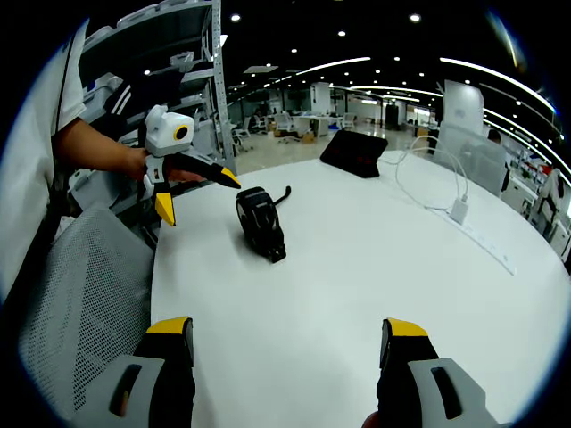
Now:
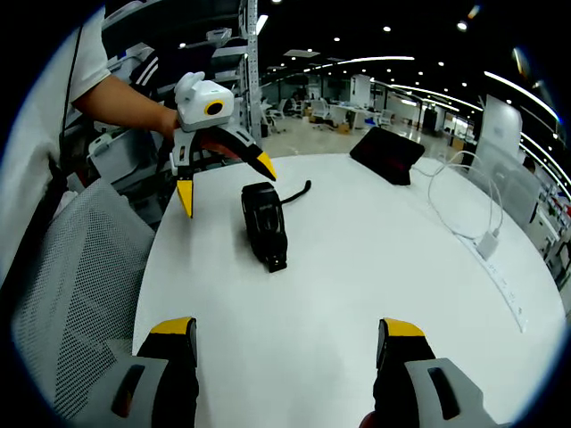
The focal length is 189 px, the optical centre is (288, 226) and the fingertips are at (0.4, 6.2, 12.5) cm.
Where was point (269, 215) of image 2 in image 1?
[266, 211]
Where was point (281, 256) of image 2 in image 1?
[280, 248]
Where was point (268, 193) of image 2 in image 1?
[261, 195]
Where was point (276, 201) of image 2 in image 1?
[269, 200]
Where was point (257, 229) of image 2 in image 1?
[257, 226]
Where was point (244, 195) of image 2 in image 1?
[239, 200]
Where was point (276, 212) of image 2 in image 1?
[271, 209]
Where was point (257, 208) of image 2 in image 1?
[254, 206]
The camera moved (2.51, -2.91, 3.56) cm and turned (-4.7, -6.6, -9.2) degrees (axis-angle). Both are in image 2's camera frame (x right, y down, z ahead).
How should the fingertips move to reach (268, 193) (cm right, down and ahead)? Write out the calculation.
Match in image 1: (261, 195)
Lens distortion: small
Without the rotation = (261, 195) rotated by (4.7, 6.6, 9.2) degrees = (289, 177)
Parallax in x = 289 - 268 = 21 px
Pixels from centre = 289 - 288 = 1 px
Depth = (focal length * move right - pixels from centre * move ahead) / parallax = (189 * 2.51 - 1 * 3.56) / 21 = (474.39 - 3.56) / 21 = 470.83 / 21 = 22.4 cm
Right of the camera = (x - centre x) * depth / focal length = (268 - 288) * 22.4 / 189 = -2.4 cm
Down from the camera = (y - centre y) * depth / focal length = (193 - 226) * 22.4 / 189 = -3.9 cm
From the fingertips = (right, down, depth) - fingertips = (-2.4, -3.9, 22.4) - (0.4, 6.2, 12.5) = (-2.8, -10.1, 9.9) cm
Between the fingers? no
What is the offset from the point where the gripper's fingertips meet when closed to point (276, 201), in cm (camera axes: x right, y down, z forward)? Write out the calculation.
Match in image 1: (269, 200)
Lens distortion: small
Without the rotation = (269, 200) rotated by (4.7, 6.6, 9.2) degrees = (296, 183)
Parallax in x = 296 - 276 = 20 px
Pixels from centre = 296 - 288 = 8 px
Depth = (focal length * move right - pixels from centre * move ahead) / parallax = (189 * 2.51 - 8 * 3.56) / 20 = (474.39 - 28.48) / 20 = 445.91 / 20 = 22.3 cm
Right of the camera = (x - centre x) * depth / focal length = (276 - 288) * 22.3 / 189 = -1.4 cm
Down from the camera = (y - centre y) * depth / focal length = (201 - 226) * 22.3 / 189 = -2.9 cm
From the fingertips = (right, down, depth) - fingertips = (-1.4, -2.9, 22.3) - (0.4, 6.2, 12.5) = (-1.8, -9.1, 9.8) cm
Between the fingers? no
